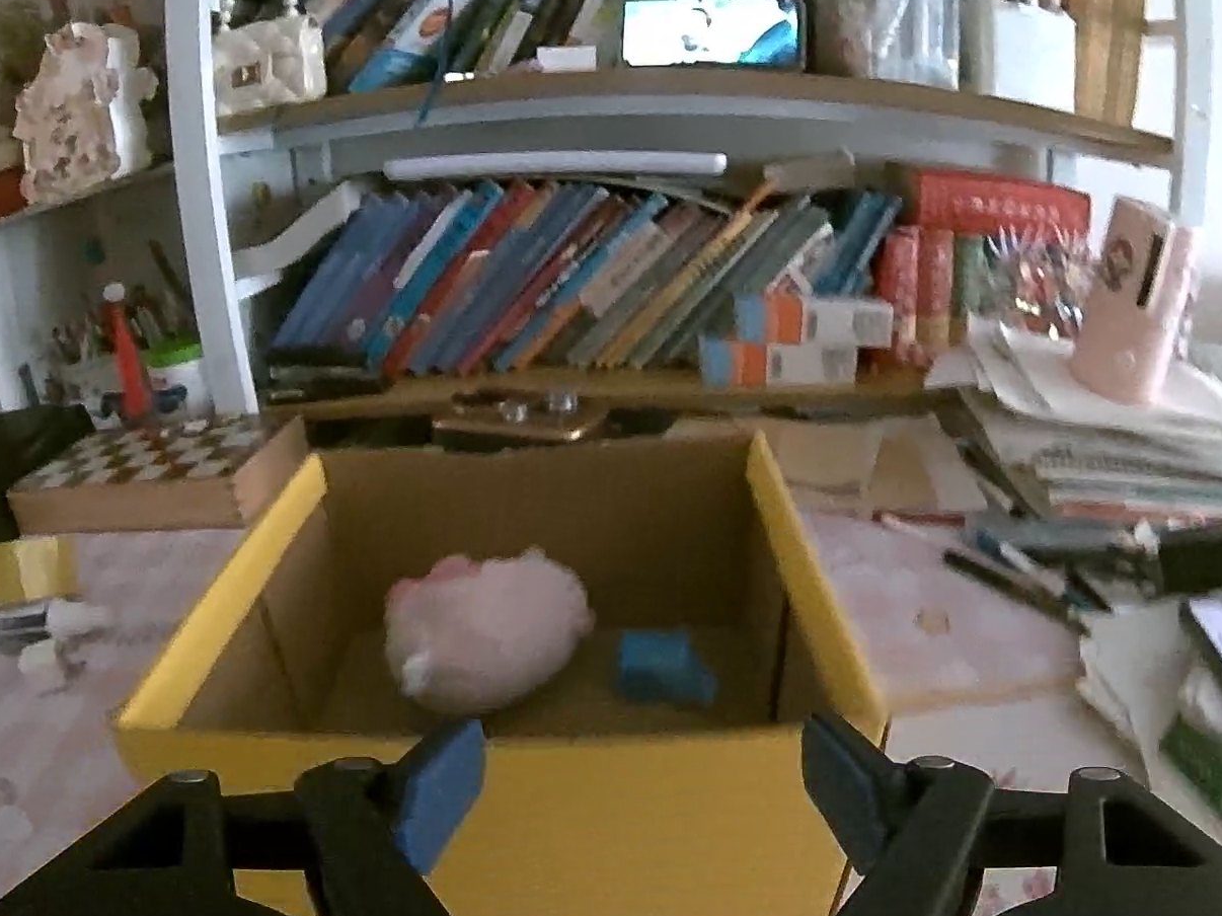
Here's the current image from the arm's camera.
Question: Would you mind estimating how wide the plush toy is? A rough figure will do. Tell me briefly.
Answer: Probably around 3 inches.

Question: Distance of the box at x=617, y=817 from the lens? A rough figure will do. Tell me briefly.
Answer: The box at x=617, y=817 sits about 8 inches away.

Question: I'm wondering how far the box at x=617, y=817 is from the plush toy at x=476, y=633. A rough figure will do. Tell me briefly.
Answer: ~5 inches

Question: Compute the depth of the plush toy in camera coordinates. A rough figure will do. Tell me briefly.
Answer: The depth is 12 inches.

